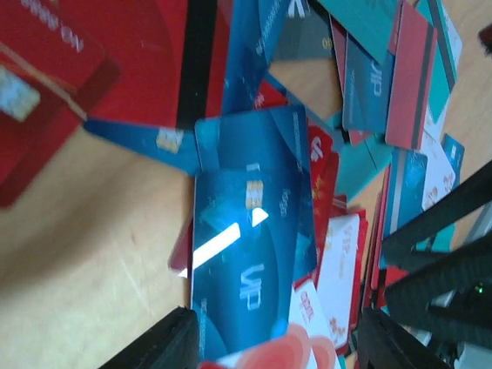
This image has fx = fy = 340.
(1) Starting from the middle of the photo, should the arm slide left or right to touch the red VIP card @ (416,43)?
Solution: right
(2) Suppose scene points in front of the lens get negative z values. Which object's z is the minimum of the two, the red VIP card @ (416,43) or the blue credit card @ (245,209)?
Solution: the red VIP card
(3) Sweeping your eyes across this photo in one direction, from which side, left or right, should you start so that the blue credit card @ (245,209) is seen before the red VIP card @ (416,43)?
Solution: left
